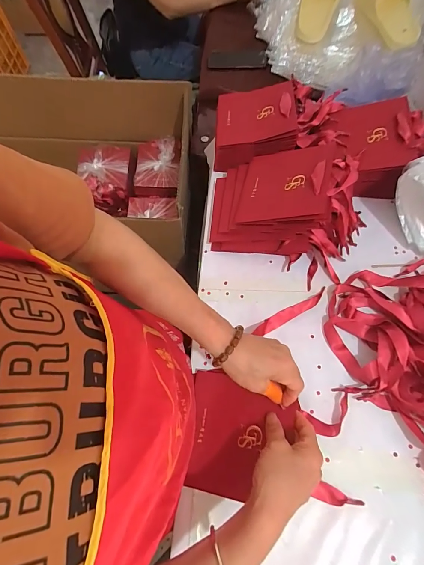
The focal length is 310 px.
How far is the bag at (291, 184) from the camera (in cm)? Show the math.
Edges: (235, 223), (334, 144)
Physical size ≈ 19.6 cm
Size in pixels = √((334 - 235)² + (223 - 144)²) = 127 px
Distance from the camera = focal length · physical size / size in pixels = 310 · 19.6 / 127 = 47.8 cm
